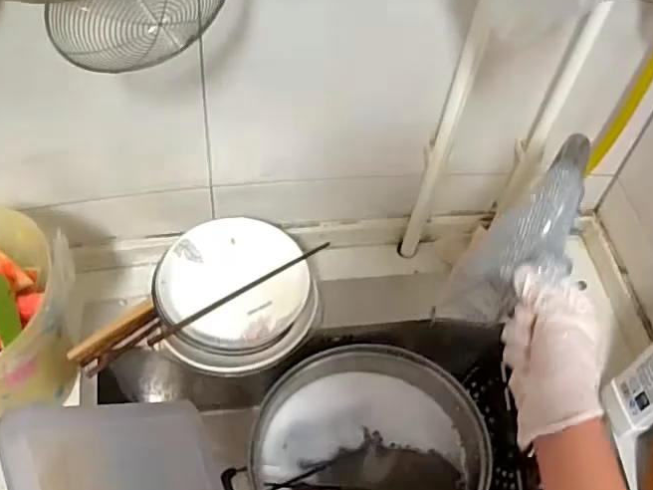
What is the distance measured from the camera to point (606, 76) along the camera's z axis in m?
0.72

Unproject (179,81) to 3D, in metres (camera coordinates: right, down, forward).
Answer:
(-0.157, -0.176, 0.624)

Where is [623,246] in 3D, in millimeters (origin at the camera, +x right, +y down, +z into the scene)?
(450, -8, 860)

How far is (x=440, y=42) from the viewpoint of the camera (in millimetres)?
642

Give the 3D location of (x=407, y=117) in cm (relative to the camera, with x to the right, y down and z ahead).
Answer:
(9.5, -15.5, 72.6)

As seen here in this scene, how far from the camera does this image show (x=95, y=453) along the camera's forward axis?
42.9 centimetres

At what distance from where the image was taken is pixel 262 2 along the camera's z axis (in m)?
0.57

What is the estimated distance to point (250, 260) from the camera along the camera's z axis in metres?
0.75

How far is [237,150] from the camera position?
28.96 inches

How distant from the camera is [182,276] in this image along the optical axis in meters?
0.73

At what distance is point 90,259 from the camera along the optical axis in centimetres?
80.6

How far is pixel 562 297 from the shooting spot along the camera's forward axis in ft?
1.38
